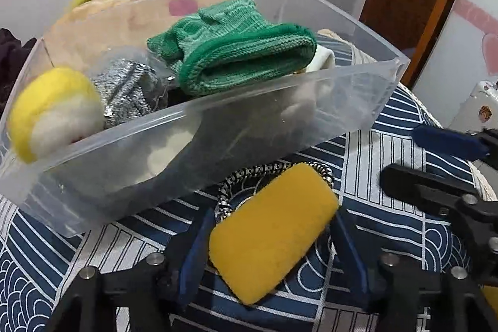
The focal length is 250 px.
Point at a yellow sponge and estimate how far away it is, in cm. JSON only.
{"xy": [258, 243], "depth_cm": 9.3}
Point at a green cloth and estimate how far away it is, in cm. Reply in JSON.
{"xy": [223, 47], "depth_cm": 8.0}
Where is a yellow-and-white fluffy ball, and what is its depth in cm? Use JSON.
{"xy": [68, 94], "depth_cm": 6.9}
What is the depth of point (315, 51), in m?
0.10
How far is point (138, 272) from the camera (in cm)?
6.3
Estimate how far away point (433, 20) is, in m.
0.91
